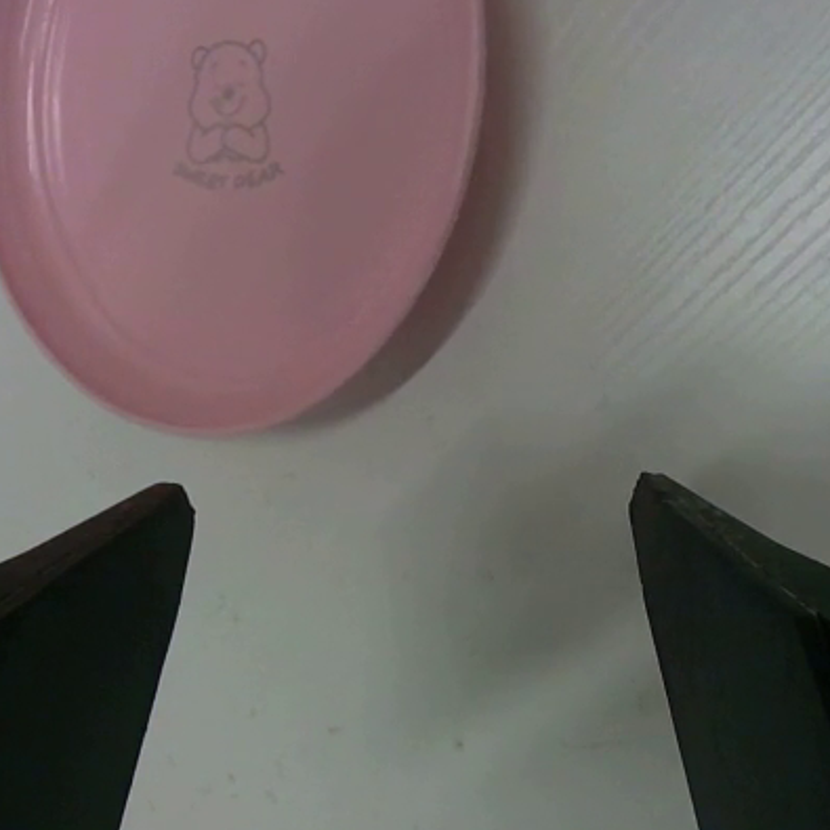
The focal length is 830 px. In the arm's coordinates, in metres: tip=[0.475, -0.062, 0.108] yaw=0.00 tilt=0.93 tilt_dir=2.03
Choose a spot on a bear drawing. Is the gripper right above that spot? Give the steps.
Bear drawing: at (232, 104)
Spot straight below the gripper: (576, 440)
Error right in the picture ≈ -0.108 m
Error up in the picture ≈ 0.099 m
Picture right, in the arm's axes = (cos(yaw), sin(yaw)) = (cos(0.00), sin(0.00)) = (1.000, 0.000)
Picture up, in the arm's axes = (-sin(yaw), cos(yaw)) = (0.000, 1.000)
Move = error right × picture right + error up × picture up = -0.108 × (1.000, 0.000) + 0.099 × (0.000, 1.000) = (-0.108, 0.099) m
New position = tip + move = (0.475, -0.062) + (-0.108, 0.099) = (0.367, 0.037) m
Length of the move = √((-0.108)² + 0.099²) = 0.147 m
Lined up (within 0.02 m)? 0.147 ≥ 0.02, so no
